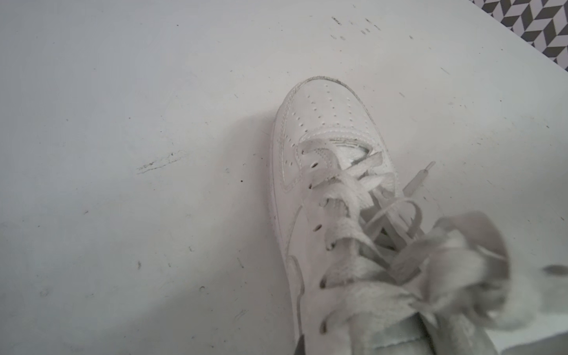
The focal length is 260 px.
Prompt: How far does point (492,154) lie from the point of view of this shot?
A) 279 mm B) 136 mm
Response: A

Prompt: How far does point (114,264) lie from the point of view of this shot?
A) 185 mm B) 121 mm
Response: A

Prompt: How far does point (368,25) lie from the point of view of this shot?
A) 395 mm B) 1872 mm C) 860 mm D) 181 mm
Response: A

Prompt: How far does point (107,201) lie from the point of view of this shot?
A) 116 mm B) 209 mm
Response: B

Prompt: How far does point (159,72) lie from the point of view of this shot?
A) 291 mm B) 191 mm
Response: A

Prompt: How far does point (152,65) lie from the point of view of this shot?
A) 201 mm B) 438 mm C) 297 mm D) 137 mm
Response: C

